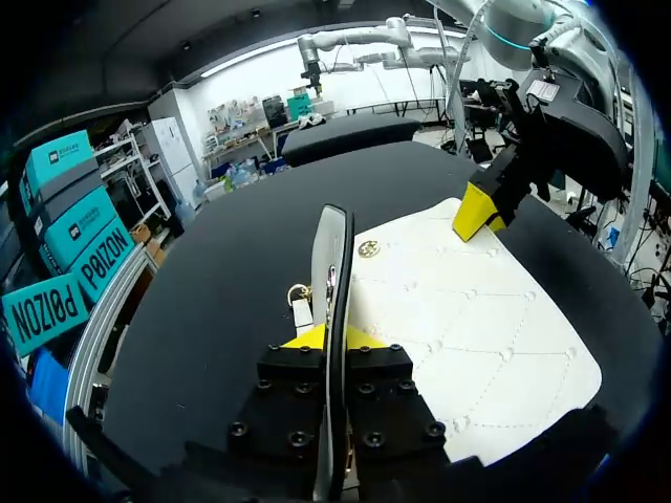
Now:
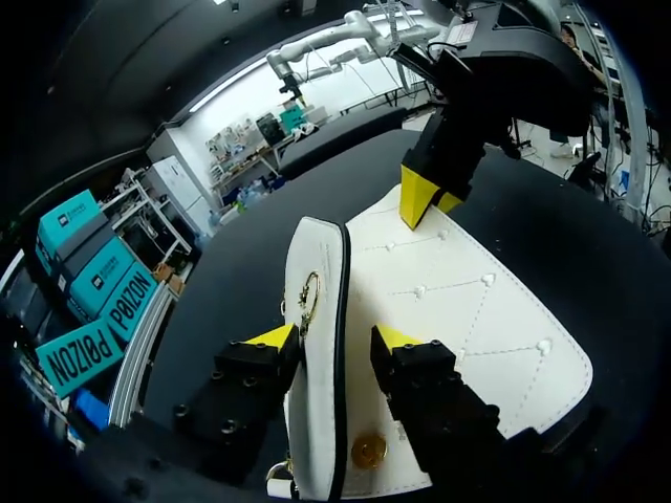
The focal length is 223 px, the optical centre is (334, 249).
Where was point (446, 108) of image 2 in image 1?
[519, 147]
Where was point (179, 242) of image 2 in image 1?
[160, 206]
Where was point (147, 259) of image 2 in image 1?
[125, 217]
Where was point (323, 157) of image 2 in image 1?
[329, 151]
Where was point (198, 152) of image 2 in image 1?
[198, 119]
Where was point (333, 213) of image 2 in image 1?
[350, 209]
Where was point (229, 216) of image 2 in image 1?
[214, 189]
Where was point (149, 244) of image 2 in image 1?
[130, 202]
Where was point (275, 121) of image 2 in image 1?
[281, 104]
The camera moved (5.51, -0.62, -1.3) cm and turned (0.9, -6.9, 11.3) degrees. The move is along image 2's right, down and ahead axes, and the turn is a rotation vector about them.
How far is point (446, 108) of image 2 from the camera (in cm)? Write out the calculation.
In image 1: (519, 147)
Lens distortion: too large to triangulate
Depth ≈ 10.6 cm
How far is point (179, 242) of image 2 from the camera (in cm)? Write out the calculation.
In image 1: (160, 206)
Lens distortion: too large to triangulate
Depth ≈ 312.9 cm
